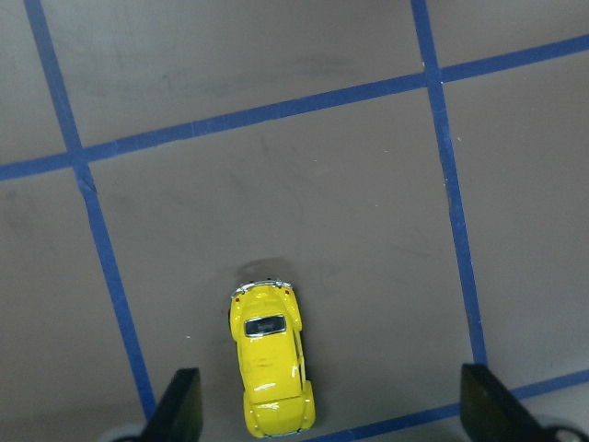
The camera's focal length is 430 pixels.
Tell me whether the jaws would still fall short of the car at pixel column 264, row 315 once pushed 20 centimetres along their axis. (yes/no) No.
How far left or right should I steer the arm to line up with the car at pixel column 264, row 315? 3.2 centimetres to the left.
